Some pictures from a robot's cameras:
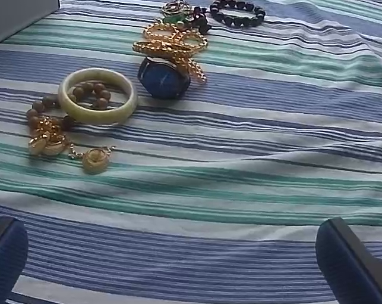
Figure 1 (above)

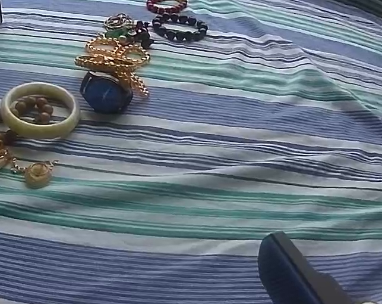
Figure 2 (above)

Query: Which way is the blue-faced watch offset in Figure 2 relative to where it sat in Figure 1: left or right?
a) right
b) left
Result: b) left
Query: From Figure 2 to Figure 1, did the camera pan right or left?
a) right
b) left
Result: b) left
